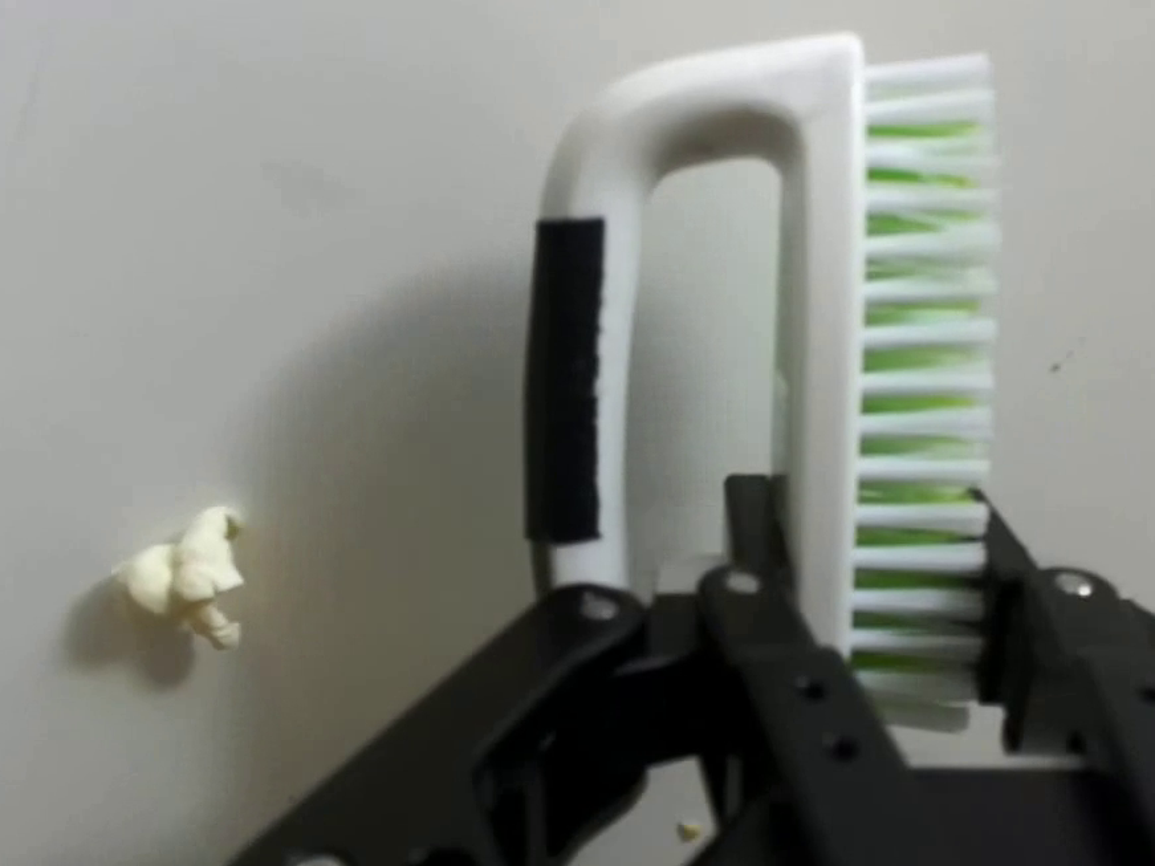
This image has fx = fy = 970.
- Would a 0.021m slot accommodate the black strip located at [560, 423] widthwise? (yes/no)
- yes
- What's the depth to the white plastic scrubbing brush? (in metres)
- 0.135m.
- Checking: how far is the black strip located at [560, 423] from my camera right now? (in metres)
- Depth: 0.137m.
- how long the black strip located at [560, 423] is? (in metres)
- Roughly 0.046m at its longest.
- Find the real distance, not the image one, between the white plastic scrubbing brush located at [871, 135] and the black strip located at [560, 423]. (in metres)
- 0.059m or so.
